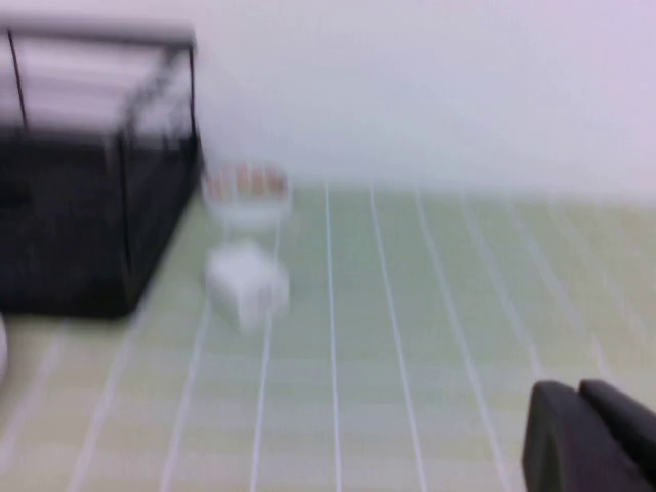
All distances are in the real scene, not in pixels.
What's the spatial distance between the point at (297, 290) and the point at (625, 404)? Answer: 418 mm.
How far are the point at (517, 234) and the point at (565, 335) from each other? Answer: 166 mm.
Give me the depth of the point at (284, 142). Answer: 698 mm.
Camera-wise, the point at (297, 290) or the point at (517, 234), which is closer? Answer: The point at (297, 290).
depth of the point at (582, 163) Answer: 707 mm.
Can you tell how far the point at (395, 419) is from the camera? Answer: 398 mm.
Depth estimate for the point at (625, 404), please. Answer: 104 mm.
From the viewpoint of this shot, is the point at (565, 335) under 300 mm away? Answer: No.
